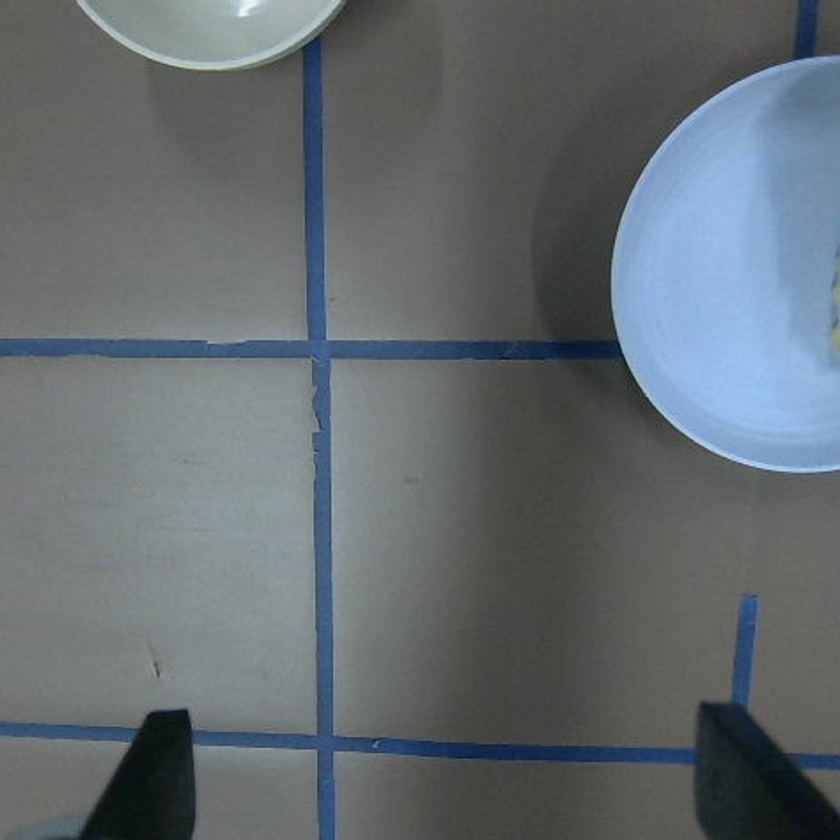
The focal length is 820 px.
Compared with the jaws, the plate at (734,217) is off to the right.
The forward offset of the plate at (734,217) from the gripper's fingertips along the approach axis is 28.1 cm.
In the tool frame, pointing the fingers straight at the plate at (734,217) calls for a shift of 17.0 cm right and 13.6 cm up.
